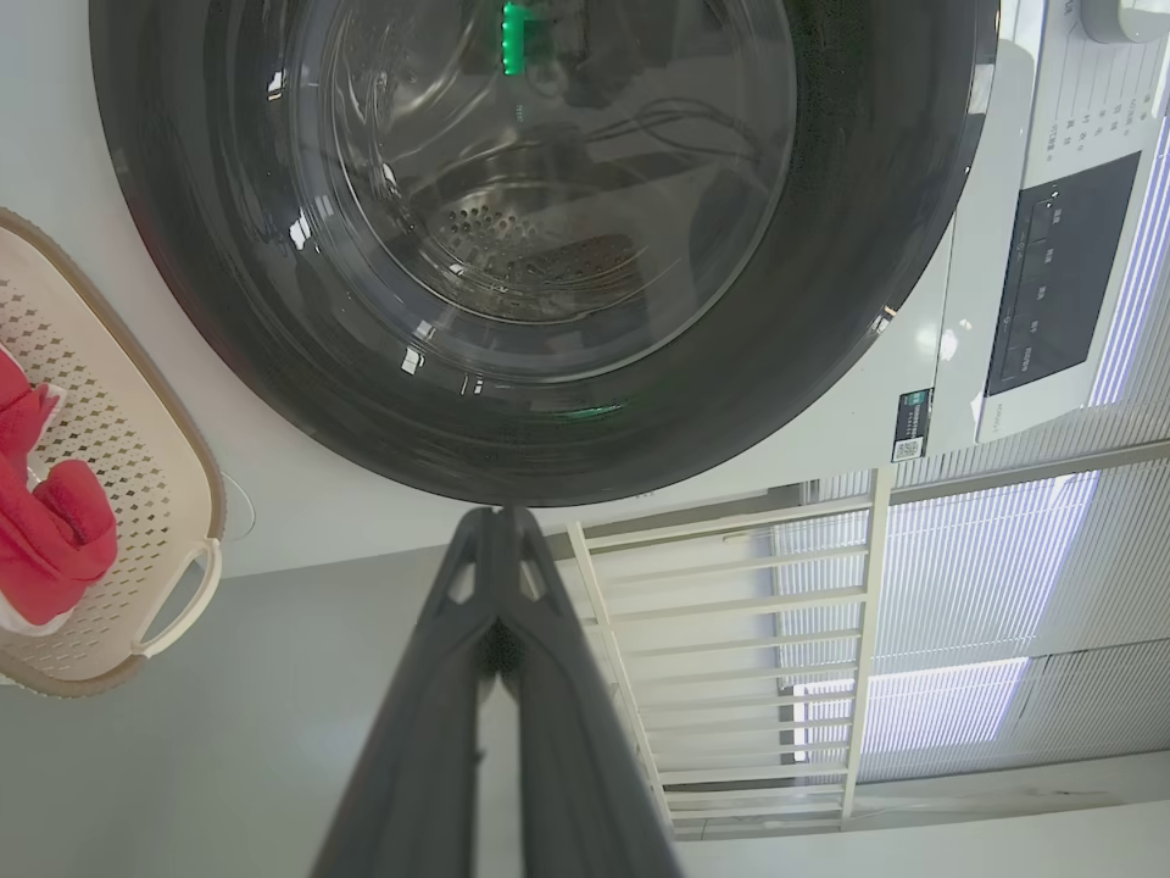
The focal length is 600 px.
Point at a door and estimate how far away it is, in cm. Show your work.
Location: (847, 305)
Edges: (151, 253), (931, 253)
Span in the image = 931 - 151 = 780 px
Real span ≈ 47.5 cm
Distance = focal length · real span / span in the image = 600 · 47.5 / 780 = 36.5 cm
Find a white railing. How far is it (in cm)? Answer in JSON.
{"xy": [737, 635], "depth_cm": 214.2}
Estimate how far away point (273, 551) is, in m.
0.598
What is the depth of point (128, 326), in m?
0.452
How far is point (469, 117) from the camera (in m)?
0.390
